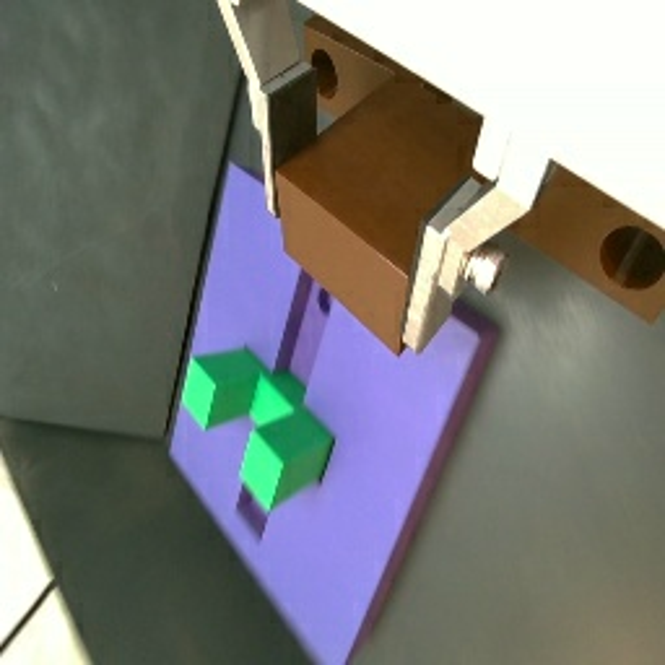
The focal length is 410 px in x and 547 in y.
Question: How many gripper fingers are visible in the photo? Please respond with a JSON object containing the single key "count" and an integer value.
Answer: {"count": 2}

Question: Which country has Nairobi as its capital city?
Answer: Nairobi is the capital city of Kenya.

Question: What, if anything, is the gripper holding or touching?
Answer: A brown block-shaped object

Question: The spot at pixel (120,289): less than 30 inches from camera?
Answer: Yep

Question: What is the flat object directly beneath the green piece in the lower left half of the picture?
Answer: It is a purple board with a narrow slot in it.

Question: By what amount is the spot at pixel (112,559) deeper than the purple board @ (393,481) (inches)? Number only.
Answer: 5.5

